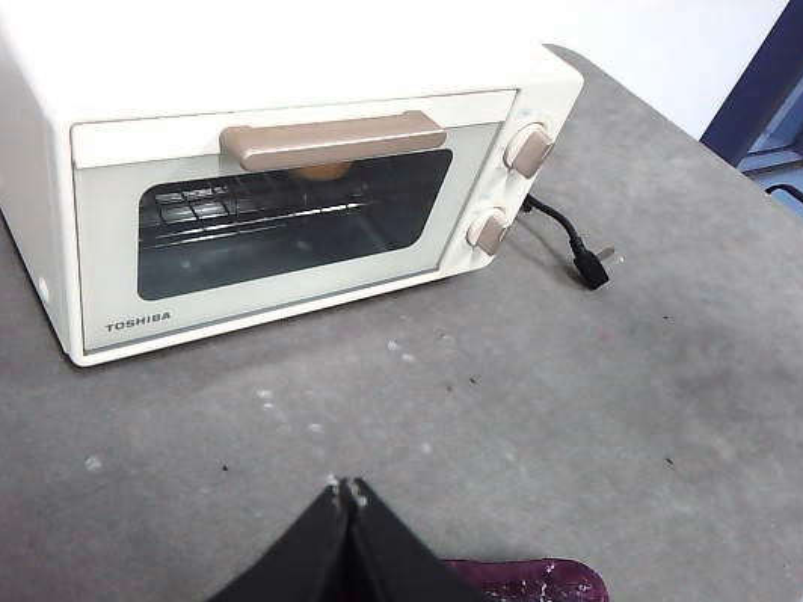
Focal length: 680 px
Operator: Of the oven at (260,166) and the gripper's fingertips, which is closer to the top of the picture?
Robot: The oven at (260,166) is closer to the top edge than the gripper's fingertips.
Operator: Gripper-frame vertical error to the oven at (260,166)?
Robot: Shift 0.042 meters up.
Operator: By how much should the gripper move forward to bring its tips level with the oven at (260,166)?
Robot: Estimated 0.260 meters.
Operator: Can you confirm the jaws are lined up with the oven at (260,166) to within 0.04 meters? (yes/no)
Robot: no
